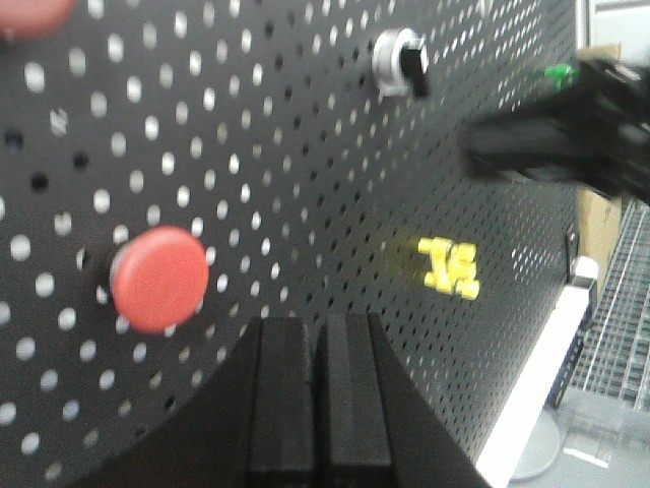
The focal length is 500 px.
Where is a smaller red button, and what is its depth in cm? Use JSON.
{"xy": [157, 278], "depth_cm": 19.7}
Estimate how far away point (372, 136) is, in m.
0.325
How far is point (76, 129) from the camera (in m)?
0.185
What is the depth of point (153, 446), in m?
0.066
